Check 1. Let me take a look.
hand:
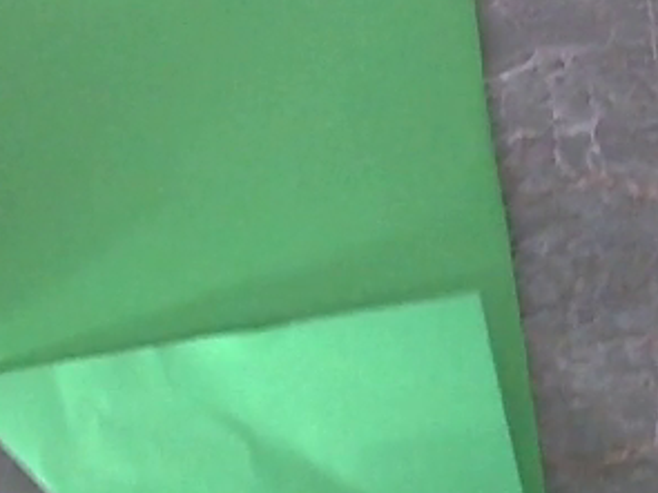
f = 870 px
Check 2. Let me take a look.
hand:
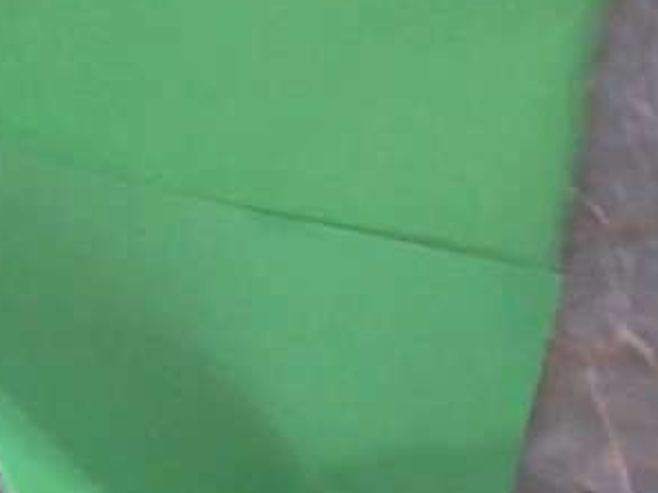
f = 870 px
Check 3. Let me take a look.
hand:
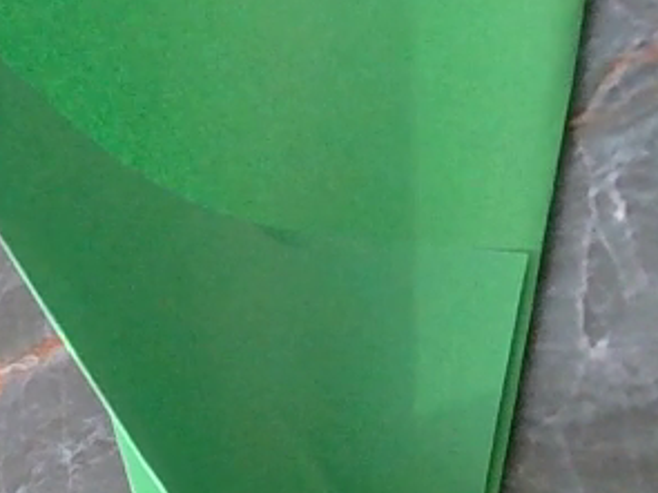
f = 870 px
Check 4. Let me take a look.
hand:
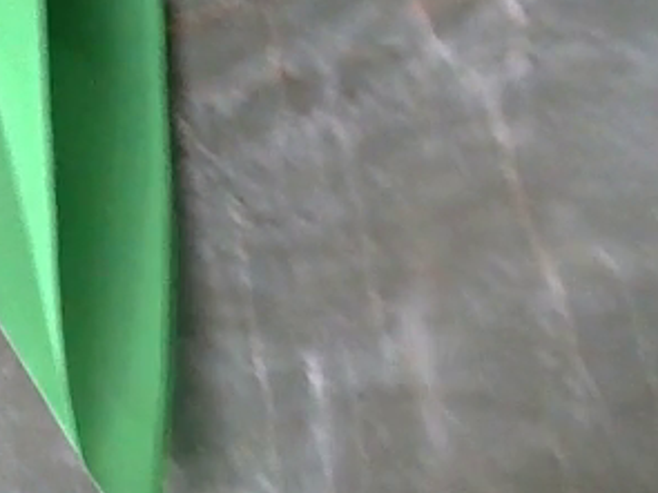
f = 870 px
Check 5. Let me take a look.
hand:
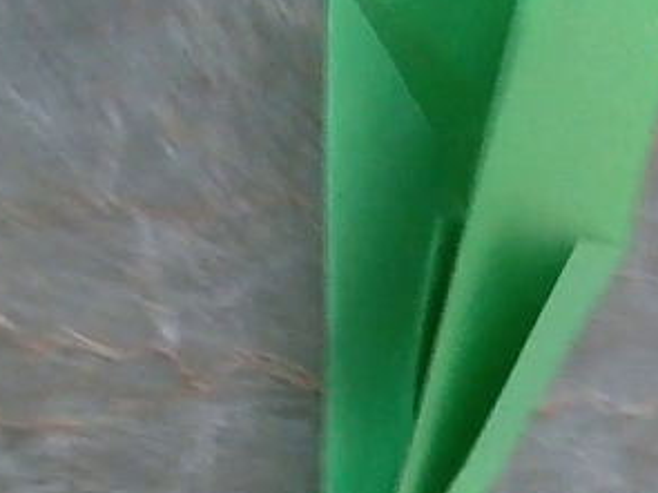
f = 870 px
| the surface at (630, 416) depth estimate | 8.4 in |
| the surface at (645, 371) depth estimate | 8.5 in |
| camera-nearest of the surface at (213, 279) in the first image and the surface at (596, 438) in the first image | the surface at (596, 438) in the first image |
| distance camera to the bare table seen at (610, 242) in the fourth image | 3.0 in |
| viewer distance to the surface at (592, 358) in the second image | 3.9 in |
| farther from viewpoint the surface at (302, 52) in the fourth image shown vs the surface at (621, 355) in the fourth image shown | the surface at (302, 52) in the fourth image shown |
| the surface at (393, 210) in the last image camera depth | 6.1 in |
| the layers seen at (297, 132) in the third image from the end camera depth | 4.0 in |
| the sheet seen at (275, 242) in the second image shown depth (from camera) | 4.0 in |
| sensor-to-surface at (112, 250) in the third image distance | 4.2 in |
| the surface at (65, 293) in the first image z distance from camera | 5.9 in |
